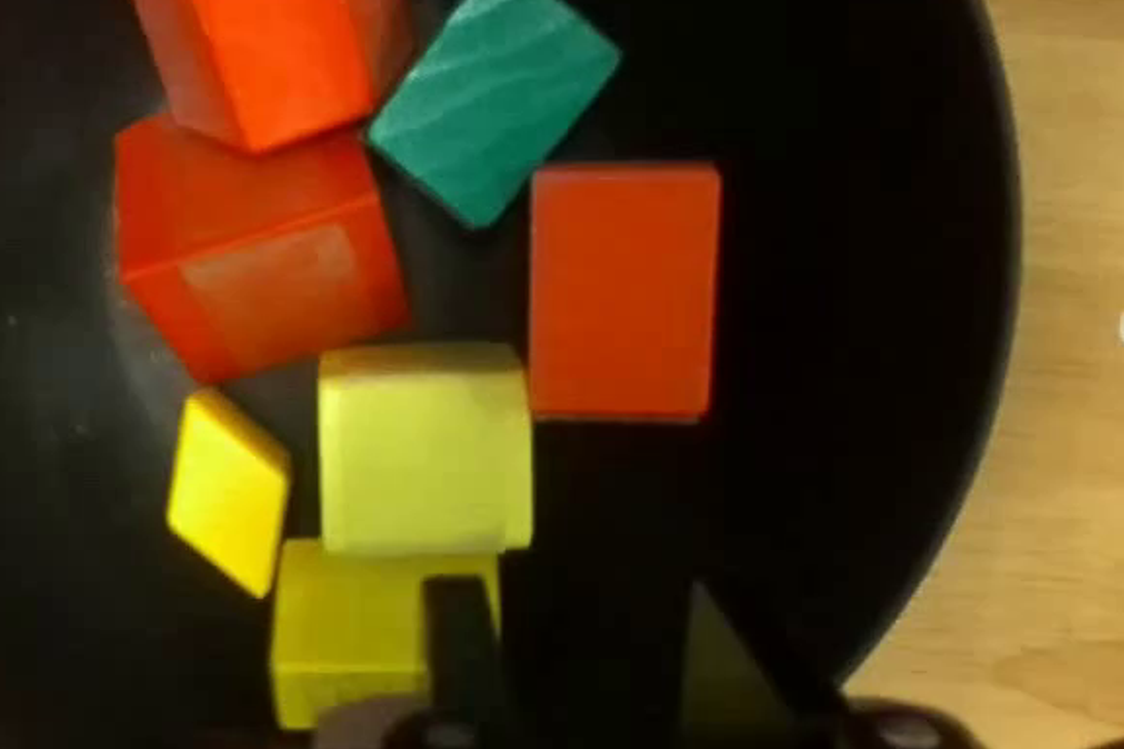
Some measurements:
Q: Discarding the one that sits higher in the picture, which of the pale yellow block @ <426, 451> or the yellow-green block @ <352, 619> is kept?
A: The yellow-green block
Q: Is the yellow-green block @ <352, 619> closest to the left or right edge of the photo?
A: Left
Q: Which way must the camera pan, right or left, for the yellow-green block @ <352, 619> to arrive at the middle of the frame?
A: Left
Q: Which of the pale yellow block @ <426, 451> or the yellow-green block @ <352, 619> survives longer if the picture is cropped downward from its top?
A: The yellow-green block
